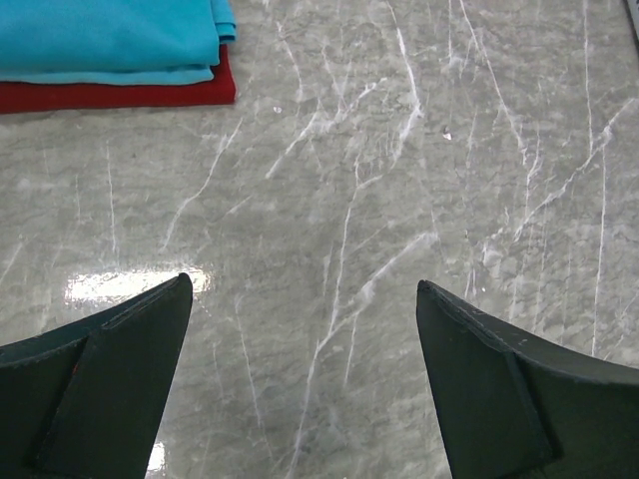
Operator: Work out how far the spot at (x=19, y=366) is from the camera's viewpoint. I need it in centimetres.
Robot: 6.6 centimetres
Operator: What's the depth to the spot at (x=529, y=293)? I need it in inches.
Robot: 15.3 inches
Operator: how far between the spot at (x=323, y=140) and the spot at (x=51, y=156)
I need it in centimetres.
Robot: 21.9 centimetres
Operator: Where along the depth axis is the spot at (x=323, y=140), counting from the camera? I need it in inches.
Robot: 14.1 inches
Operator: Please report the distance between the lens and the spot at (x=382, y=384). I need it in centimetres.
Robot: 32.6 centimetres
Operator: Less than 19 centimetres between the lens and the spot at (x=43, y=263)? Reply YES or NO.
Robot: NO
